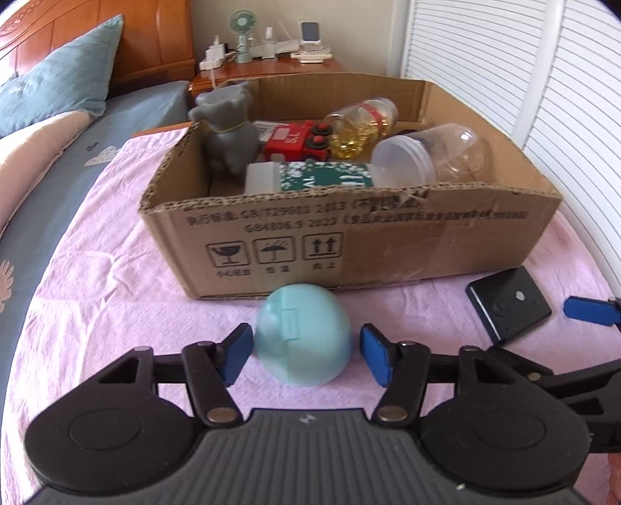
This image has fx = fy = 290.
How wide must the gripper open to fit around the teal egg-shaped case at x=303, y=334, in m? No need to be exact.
0.05 m
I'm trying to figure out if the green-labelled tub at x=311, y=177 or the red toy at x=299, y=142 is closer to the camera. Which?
the green-labelled tub
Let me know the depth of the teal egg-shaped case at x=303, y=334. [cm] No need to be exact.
13 cm
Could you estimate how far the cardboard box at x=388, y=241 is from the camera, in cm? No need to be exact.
15 cm
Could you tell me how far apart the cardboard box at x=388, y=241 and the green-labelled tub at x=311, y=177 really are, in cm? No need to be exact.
6 cm
